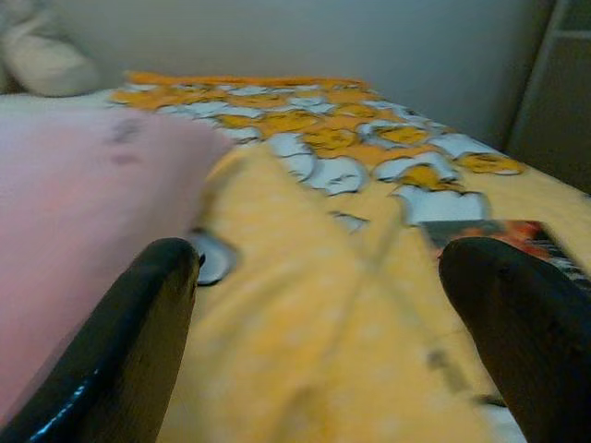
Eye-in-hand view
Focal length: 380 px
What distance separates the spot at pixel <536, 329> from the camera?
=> 0.068 metres
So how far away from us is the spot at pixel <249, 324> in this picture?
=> 0.235 metres
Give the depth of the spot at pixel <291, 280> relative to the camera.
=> 0.258 metres
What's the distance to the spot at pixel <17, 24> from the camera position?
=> 0.932 metres
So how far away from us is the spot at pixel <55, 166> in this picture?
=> 0.211 metres
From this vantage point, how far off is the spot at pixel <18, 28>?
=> 0.932 metres
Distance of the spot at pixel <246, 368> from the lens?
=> 0.211 metres
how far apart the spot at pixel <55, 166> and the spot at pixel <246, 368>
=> 0.157 metres
